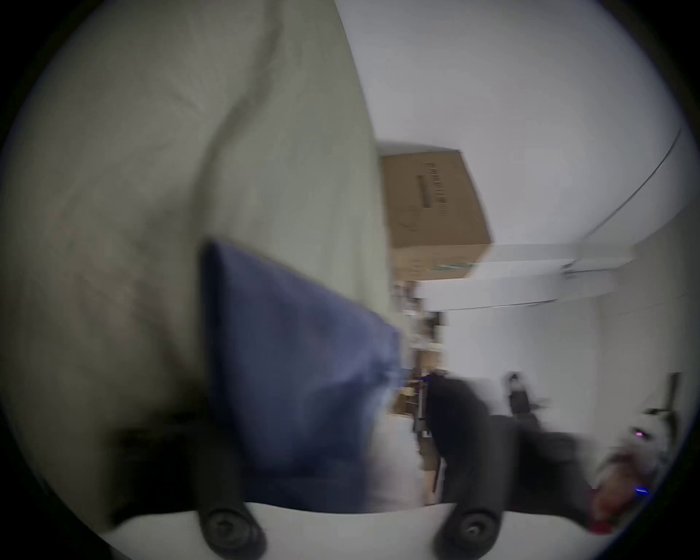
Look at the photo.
depth margin the point at 434,217 over the point at 338,101:
61.2 centimetres
range to the point at 483,159:
95.6 centimetres
point-to-point distance the point at 507,309–the point at 491,175:
276.8 centimetres
additional distance the point at 491,175 beyond the point at 206,257:
99.8 centimetres
depth reading for the point at 507,309:
286.7 centimetres
range to the point at 471,230:
80.9 centimetres
